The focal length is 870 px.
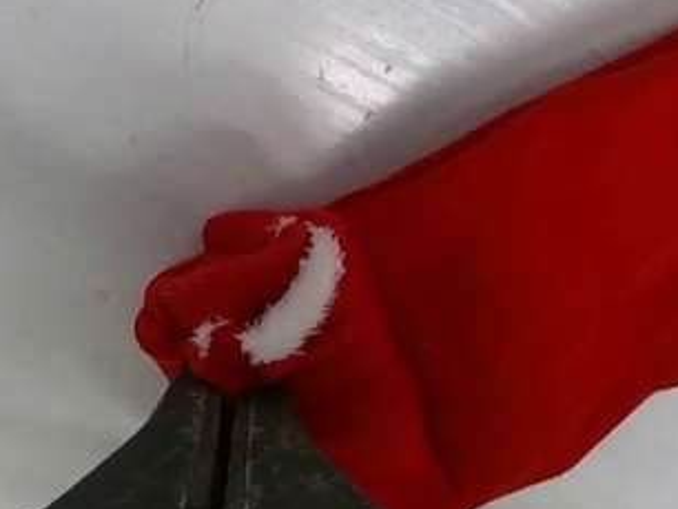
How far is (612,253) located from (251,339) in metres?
0.068

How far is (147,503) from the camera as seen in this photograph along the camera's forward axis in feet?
0.275

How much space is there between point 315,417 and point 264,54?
0.191 feet

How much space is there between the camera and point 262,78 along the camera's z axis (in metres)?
0.135

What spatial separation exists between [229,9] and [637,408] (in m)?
0.117

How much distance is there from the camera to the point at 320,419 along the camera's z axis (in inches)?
5.60

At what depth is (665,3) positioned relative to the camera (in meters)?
0.139

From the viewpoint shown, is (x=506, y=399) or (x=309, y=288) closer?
(x=309, y=288)

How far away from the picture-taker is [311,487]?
0.089 metres

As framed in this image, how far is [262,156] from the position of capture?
5.63 inches

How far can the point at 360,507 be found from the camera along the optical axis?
8.4 centimetres

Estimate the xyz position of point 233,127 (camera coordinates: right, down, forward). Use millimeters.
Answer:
(-17, -20, 139)

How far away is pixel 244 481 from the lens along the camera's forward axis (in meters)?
0.090

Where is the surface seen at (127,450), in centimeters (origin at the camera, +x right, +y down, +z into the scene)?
(-2.5, 2.3, 9.9)

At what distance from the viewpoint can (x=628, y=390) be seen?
0.178 meters

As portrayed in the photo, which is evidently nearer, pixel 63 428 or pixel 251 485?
pixel 251 485

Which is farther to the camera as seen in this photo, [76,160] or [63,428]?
[63,428]

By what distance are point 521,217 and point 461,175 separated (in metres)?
0.014

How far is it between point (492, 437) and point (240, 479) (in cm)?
9.0

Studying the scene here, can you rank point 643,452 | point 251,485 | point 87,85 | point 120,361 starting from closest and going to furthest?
point 251,485 → point 87,85 → point 120,361 → point 643,452

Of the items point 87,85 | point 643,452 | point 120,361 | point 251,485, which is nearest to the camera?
point 251,485

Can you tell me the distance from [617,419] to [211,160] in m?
0.101

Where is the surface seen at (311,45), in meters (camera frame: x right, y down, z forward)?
(-0.004, -0.032, 0.134)
